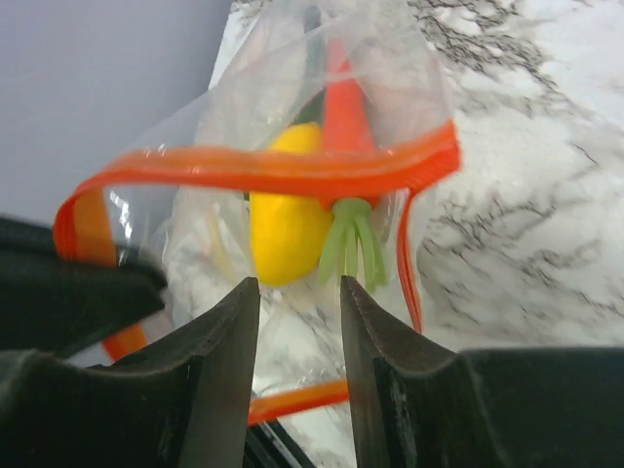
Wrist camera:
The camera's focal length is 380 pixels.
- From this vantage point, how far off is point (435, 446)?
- 1.8in
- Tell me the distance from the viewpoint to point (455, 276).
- 8.6in
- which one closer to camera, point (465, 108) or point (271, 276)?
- point (465, 108)
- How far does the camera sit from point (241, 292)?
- 4.8in
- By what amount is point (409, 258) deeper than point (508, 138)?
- 1.2in
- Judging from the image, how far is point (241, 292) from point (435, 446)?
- 3.4in
